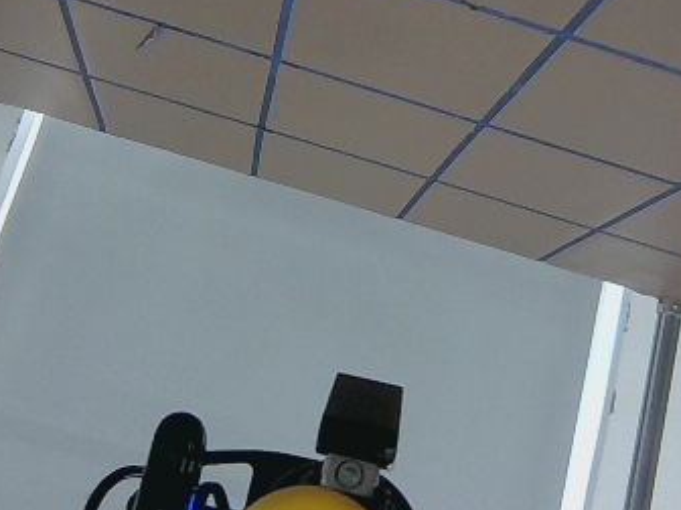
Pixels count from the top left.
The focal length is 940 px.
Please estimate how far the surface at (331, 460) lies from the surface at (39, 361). I get 2.221 m.
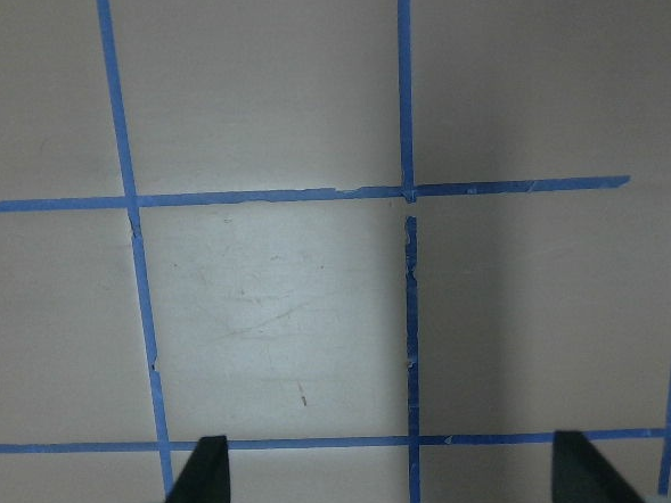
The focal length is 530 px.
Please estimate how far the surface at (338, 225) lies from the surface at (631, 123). I get 0.259 m.
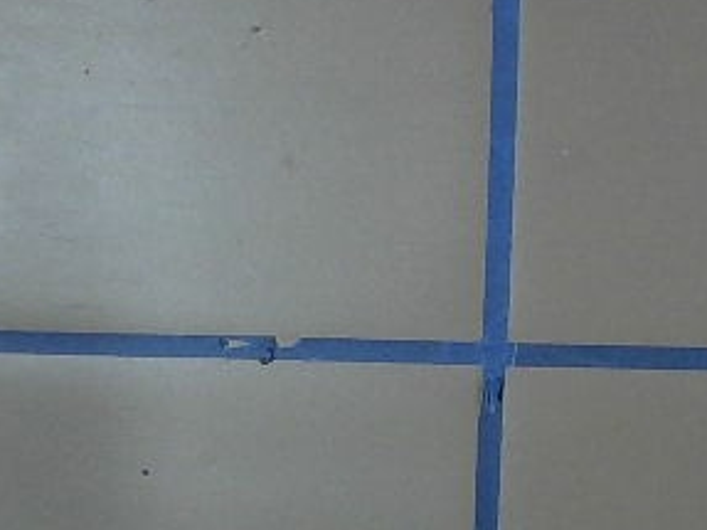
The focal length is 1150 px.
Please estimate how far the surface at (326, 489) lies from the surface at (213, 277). I get 0.105 m.
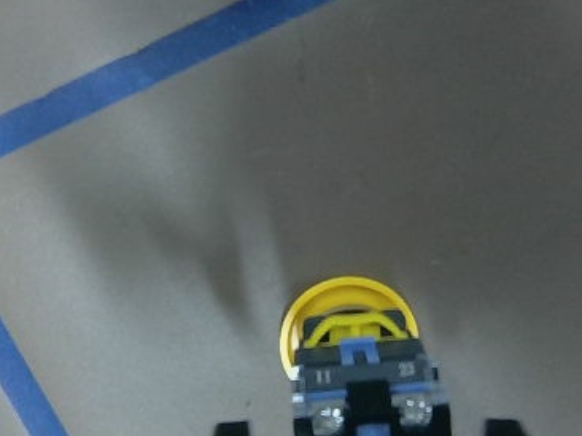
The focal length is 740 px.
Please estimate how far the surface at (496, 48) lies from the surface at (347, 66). I get 0.041 m.
